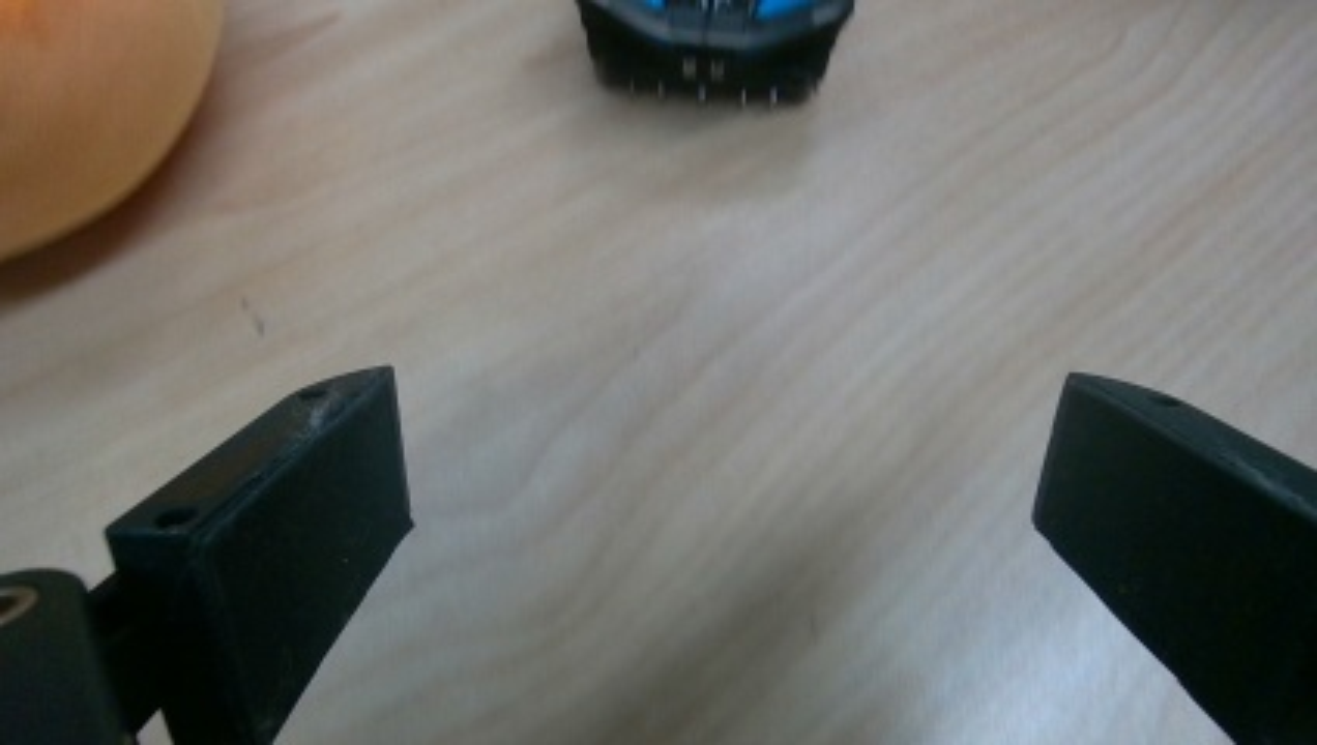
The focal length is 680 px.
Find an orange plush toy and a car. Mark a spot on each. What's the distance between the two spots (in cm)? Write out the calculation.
Orange plush toy: at (107, 60), depth ≈ 18.6 cm
Car: at (747, 48), depth ≈ 16.5 cm
Gap across the image ≈ 17.5 cm
Depth gap = 18.6 − 16.5 = 2.1 cm
Distance = √(gap across the image² + depth gap²) = √(17.5² + 2.1²) = 17.6 cm
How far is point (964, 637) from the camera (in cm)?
12.9
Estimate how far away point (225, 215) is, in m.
0.174
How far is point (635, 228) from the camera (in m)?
0.170
